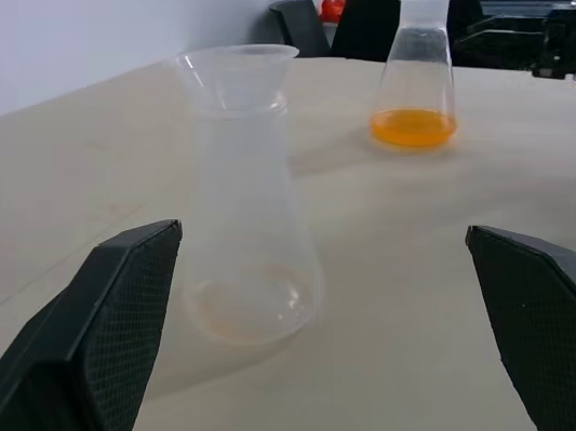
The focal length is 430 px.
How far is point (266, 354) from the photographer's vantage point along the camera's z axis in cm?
22.8

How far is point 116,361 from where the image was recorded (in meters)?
0.066

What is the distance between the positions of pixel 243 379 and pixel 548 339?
0.562 ft

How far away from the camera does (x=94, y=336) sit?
6.1cm

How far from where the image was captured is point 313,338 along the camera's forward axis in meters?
0.237

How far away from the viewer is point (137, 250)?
76 mm

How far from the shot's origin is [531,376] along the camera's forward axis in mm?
76

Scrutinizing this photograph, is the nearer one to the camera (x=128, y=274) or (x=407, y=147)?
(x=128, y=274)

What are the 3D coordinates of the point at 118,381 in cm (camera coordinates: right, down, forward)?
(-2.7, 2.6, 6.7)

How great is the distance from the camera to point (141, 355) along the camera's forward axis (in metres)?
0.076

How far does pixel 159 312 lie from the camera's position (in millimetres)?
86

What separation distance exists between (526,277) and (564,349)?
1.5 cm

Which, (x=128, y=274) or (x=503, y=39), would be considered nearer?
(x=128, y=274)

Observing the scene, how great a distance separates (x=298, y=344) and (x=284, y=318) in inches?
0.76

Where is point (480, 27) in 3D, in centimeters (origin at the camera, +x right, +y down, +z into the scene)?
(15.1, -14.8, 32.7)

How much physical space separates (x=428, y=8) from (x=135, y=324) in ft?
1.294

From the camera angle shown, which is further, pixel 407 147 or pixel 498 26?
pixel 407 147

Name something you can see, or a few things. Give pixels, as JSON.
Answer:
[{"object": "bottle", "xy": [242, 230]}]
